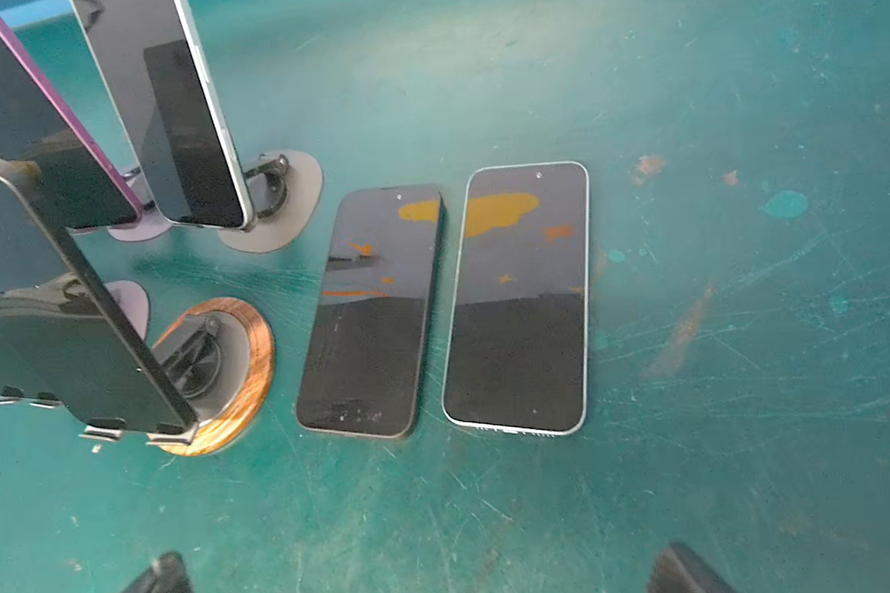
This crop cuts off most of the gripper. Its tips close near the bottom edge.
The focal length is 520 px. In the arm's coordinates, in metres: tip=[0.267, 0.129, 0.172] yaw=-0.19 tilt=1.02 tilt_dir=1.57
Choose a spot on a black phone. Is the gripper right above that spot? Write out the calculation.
Black phone: pixel (368, 341)
Spot straight below the gripper: (514, 589)
Gap right in the picture ≈ -0.069 m
Gap up in the picture ≈ 0.117 m
Picture right, in the arm's axes = (cos(yaw), sin(yaw)) = (cos(-0.19), sin(-0.19)) = (0.982, -0.189)
Picture up, in the arm's axes = (-sin(yaw), cos(yaw)) = (0.189, 0.982)
Move = gap right * picture right + gap up * picture up = -0.069 * (0.982, -0.189) + 0.117 * (0.189, 0.982) = (-0.046, 0.128) m
Goal = tip + move = (0.267, 0.129) + (-0.046, 0.128) = (0.221, 0.257) m
Distance to move = sqrt((-0.046)^2 + 0.128^2) = 0.136 m
Lined up (within 0.02 m)? 0.136 >= 0.02, so no
